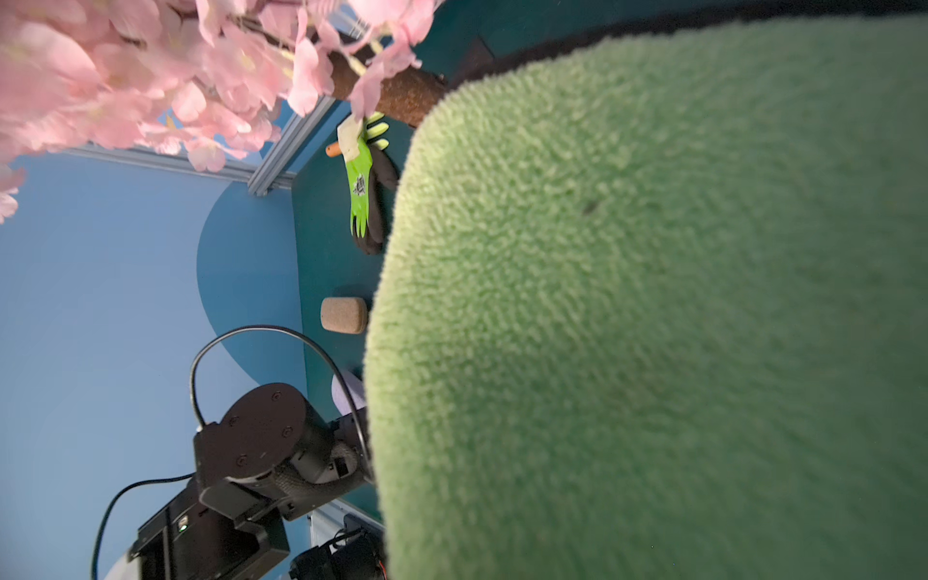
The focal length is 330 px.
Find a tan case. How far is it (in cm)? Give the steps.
Location: (343, 315)
Edges: (344, 297), (344, 333)
Span in the image = 333 - 297 = 36 px
Physical span ~ 6.5 cm
Distance = focal length * physical span / span in the image = 330 * 6.5 / 36 = 59.6 cm
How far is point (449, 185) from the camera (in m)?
0.061
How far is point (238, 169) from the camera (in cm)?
83.9
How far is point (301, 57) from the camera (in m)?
0.195
